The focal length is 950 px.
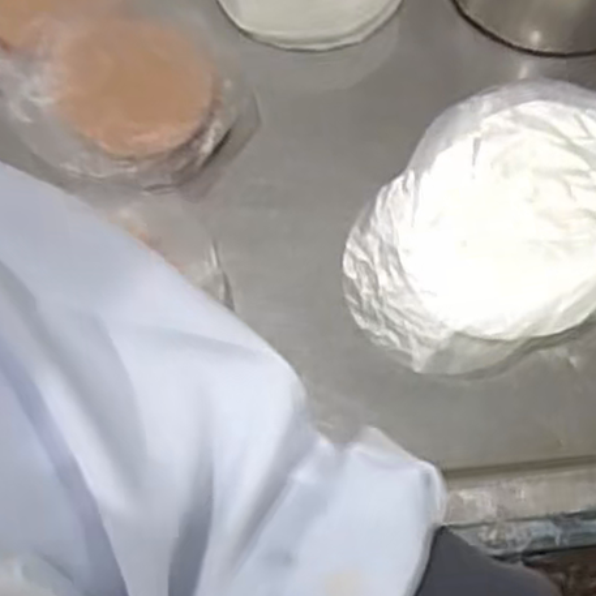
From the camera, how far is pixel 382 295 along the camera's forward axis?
21.07 inches

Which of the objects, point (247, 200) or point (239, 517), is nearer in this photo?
point (239, 517)

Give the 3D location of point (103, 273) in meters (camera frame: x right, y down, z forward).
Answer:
(-0.057, -0.007, 0.287)

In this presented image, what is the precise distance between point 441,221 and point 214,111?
14.5 cm

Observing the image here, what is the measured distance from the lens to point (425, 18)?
0.636 meters

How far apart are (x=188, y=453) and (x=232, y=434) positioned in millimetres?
15

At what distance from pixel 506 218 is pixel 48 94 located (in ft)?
0.888

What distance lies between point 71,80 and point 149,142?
0.191ft

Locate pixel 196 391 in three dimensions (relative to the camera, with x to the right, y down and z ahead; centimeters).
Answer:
(-3.1, 2.9, 29.4)

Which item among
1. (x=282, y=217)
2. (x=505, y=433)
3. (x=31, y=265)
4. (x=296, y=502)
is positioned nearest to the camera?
(x=31, y=265)

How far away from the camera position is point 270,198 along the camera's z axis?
1.871 feet

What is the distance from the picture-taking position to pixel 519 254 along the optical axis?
1.747 feet

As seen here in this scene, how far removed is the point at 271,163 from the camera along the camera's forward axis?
0.589 meters

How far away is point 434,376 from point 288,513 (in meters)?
0.229

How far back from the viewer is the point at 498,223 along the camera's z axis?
54.2 cm

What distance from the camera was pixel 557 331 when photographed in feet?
1.676

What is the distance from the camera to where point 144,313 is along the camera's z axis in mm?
287

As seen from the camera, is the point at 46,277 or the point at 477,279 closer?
the point at 46,277

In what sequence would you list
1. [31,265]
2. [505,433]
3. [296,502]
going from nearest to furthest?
[31,265]
[296,502]
[505,433]

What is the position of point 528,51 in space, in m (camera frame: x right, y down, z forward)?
(0.150, -0.158, 0.631)

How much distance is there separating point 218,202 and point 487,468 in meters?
0.220

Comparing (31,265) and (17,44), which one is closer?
(31,265)

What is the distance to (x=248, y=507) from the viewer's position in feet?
0.983
